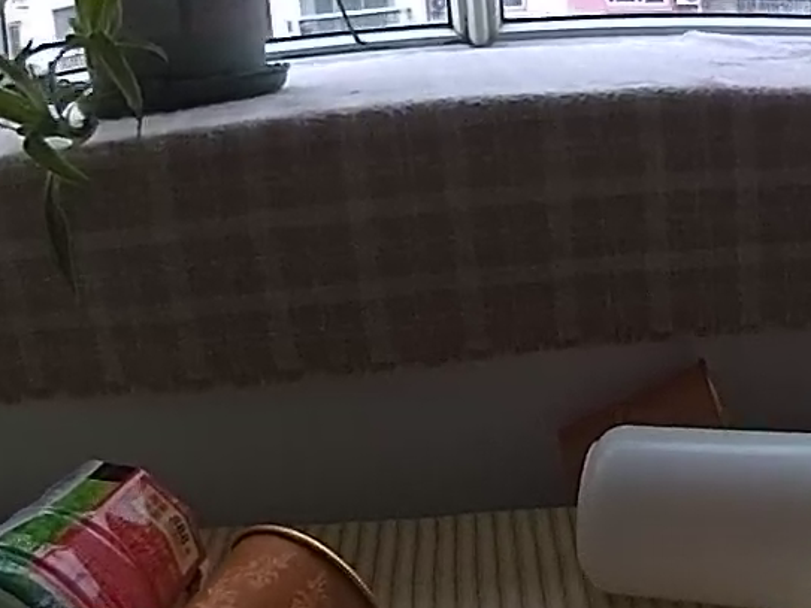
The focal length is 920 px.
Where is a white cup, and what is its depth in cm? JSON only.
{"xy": [683, 514], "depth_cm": 34.0}
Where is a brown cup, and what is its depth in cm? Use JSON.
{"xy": [284, 601], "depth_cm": 29.0}
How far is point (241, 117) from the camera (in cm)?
42.8
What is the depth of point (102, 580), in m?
0.291
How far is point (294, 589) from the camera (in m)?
0.294
